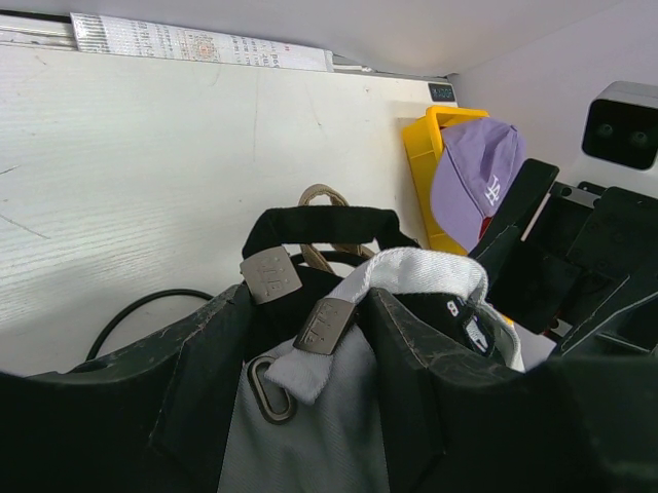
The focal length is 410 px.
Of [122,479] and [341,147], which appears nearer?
[122,479]

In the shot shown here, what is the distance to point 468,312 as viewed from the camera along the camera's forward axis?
15.2 cm

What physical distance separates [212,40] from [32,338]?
12.27 inches

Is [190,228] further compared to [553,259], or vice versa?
[190,228]

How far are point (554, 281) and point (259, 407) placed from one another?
20.1 centimetres

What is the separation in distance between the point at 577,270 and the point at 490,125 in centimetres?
45.0

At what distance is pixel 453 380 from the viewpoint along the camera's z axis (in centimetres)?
6.2

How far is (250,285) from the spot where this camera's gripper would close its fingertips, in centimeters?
2.1

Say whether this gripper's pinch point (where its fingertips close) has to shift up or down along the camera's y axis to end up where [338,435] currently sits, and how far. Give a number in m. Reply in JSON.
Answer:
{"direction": "down", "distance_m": 0.038}

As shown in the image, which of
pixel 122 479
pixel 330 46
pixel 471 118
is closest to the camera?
pixel 122 479

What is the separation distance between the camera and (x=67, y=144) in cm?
28.3

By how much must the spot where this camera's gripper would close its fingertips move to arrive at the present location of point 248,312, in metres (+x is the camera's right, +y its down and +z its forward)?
(-0.021, 0.005, -0.006)

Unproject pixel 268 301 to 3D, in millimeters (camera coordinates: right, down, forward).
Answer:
(-18, 18, 142)

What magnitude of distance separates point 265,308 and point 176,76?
0.294 m

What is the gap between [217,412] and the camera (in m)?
0.110

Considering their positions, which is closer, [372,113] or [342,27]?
[342,27]

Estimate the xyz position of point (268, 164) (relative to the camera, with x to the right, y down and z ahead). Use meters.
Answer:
(-0.054, -0.088, 0.417)

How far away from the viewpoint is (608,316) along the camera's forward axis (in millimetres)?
187

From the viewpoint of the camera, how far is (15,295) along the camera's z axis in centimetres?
25.0

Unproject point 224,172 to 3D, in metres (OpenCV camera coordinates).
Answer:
(-0.090, -0.073, 0.377)

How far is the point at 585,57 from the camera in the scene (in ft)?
2.320

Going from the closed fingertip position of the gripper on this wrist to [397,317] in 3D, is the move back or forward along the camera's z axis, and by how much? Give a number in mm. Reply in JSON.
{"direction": "back", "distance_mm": 41}

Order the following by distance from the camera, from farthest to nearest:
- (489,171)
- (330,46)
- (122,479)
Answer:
(489,171)
(330,46)
(122,479)

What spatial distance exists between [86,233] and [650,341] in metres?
0.353

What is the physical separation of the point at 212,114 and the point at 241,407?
315 mm

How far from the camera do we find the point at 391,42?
22.10 inches

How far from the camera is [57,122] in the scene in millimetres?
280
